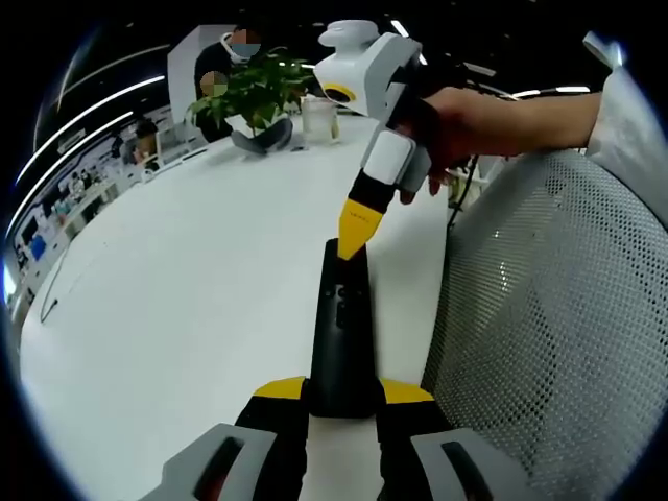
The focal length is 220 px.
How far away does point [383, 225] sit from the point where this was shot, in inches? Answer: 9.7in, roughly.
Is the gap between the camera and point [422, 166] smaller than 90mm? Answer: no
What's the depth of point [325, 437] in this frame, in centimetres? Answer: 9.9cm or so.
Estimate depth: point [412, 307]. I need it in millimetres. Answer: About 166mm.
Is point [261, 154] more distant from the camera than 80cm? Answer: no
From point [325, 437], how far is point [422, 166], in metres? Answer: Around 0.190m, point to point.
